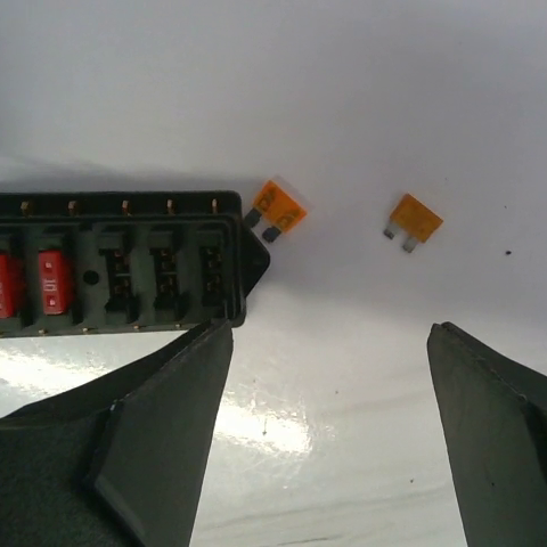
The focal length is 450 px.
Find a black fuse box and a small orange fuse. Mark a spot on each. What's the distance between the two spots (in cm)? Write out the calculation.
Black fuse box: pixel (90, 262), depth ≈ 15.3 cm
Small orange fuse: pixel (411, 217), depth ≈ 18.0 cm
Gap in the image plane ≈ 11.6 cm
Depth gap = 18.0 − 15.3 = 2.7 cm
Straight-line distance = √(gap in the image plane² + depth gap²) = √(11.6² + 2.7²) = 11.9 cm
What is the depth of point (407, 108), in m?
0.173
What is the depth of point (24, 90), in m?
0.153
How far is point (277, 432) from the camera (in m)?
0.194
